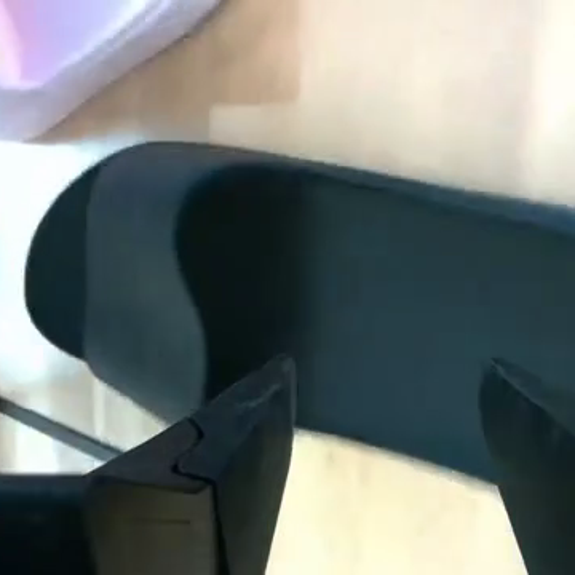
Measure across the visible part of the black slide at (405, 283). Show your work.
Physical span ≈ 9.8 cm
Endpoints: (376, 445), (423, 184)
Span in pixels = √((423 - 376)² + (445 - 184)²) = 265 px
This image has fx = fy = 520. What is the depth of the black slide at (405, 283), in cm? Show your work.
Distance = focal length · physical span / span in pixels = 520 · 9.8 / 265 = 19.2 cm
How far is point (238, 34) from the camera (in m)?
0.22
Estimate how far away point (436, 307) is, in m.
0.18
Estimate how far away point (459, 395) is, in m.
0.18
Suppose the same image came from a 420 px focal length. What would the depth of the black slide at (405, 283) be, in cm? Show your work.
Distance = focal length · physical span / span in pixels = 420 · 9.8 / 265 = 15.5 cm
